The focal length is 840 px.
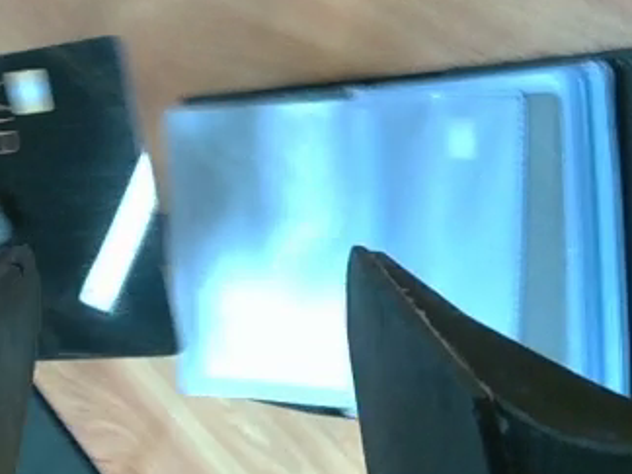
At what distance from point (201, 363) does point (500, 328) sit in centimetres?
10.0

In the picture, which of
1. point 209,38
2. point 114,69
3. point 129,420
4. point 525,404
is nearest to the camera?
point 525,404

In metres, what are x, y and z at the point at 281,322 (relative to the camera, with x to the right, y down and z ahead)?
(-0.012, 0.027, 0.267)

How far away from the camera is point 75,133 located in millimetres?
207

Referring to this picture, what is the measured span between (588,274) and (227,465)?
0.517ft

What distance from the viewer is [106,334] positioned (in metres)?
0.223

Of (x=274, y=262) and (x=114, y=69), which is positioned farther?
(x=274, y=262)

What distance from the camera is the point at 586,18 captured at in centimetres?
21.5

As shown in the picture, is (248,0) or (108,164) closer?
(108,164)

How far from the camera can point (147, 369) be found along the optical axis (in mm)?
331

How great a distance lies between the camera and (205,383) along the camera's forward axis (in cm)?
27.9

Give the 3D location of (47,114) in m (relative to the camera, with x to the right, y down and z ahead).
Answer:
(-0.069, -0.031, 0.206)

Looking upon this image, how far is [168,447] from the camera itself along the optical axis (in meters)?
0.330

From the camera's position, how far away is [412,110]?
0.234 metres

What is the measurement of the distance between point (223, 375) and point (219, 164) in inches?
2.71

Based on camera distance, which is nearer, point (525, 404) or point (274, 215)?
point (525, 404)

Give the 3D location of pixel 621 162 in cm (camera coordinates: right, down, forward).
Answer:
(7.0, -1.8, 20.7)

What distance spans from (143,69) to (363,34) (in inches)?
3.85

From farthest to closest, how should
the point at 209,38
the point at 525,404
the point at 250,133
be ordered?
the point at 209,38 > the point at 250,133 > the point at 525,404

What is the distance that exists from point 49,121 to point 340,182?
89mm

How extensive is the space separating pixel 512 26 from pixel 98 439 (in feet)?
0.787

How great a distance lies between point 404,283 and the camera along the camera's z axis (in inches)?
4.87

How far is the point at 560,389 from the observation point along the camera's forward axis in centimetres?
8.9
